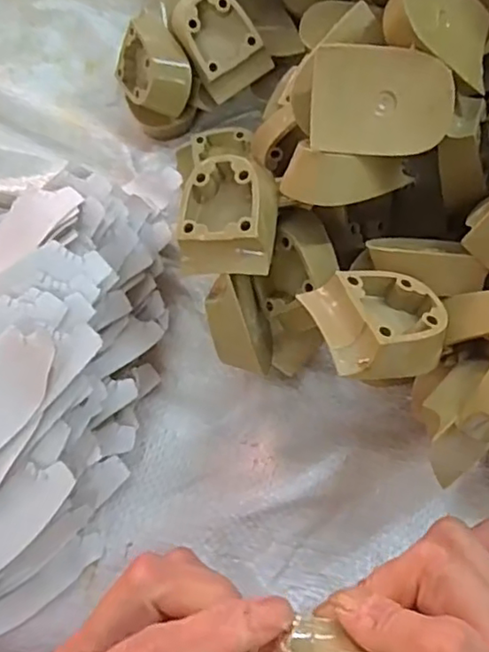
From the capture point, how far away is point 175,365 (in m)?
0.32

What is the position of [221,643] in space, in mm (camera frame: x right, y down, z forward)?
(-6, 91, 172)

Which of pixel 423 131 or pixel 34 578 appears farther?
pixel 34 578

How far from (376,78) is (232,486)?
0.19 meters

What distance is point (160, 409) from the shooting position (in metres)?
0.31

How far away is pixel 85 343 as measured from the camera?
250mm

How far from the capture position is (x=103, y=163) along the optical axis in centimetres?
36.1

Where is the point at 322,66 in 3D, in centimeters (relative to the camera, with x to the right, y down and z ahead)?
(3.2, -10.5, 24.3)

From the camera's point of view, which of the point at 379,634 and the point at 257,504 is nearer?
the point at 379,634

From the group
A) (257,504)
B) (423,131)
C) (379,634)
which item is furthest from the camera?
(257,504)

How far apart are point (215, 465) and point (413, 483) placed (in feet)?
0.31

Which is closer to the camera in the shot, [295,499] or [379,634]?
[379,634]

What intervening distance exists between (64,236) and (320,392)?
0.14m

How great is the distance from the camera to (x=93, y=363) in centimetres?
28.7

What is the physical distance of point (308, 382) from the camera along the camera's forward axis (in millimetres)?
312

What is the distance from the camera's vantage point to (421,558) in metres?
0.19

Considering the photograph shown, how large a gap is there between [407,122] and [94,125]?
0.649 feet

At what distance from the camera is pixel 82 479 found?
11.06 inches

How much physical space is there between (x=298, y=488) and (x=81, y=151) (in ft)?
0.77

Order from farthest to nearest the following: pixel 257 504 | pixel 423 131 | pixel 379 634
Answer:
pixel 257 504, pixel 423 131, pixel 379 634

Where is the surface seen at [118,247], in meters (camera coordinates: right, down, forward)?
(-0.062, -0.039, 0.301)

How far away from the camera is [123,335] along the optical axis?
298 mm

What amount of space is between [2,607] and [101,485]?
67 mm
